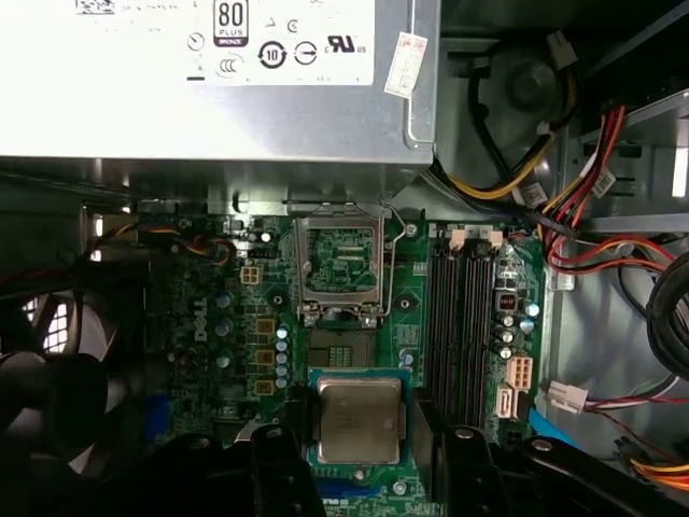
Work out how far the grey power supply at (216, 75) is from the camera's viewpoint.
~4.2in
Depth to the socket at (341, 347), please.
~10.0in
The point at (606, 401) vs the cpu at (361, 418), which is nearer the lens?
the cpu at (361, 418)
